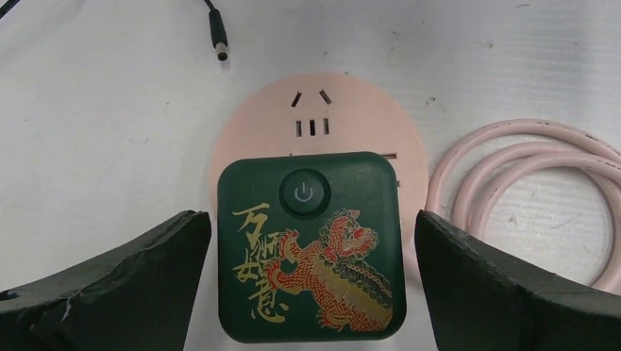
(1) Which of the two, the green plug located at (309, 242) or the spot at (123, 70), is further from the camera?
Solution: The spot at (123, 70).
(2) Looking at this photo, what's the depth of the spot at (220, 166)?
Solution: Around 7.5in.
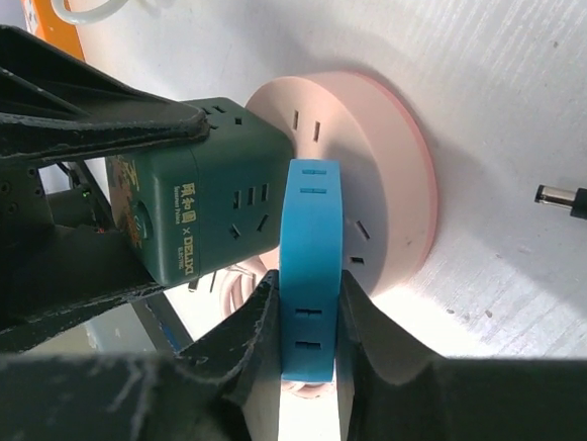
(3) Which of the two, the blue plug located at (307, 241) or the spot at (221, 53), is further from the camera?
Solution: The spot at (221, 53).
(4) Looking at this photo, what's the depth of the spot at (100, 211)?
Solution: Around 21.3in.
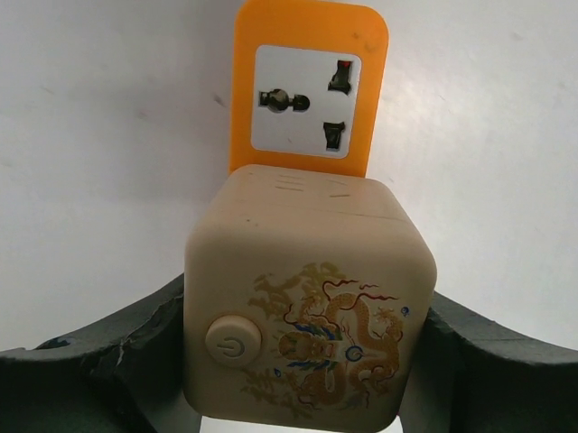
(5) Which of the two, the orange socket block located at (309, 99) or the spot at (476, 228), is further from the camera?
Solution: The spot at (476, 228).
(6) Looking at this photo, what's the depth of the beige cube plug located at (304, 234)?
Solution: Around 3.0in.
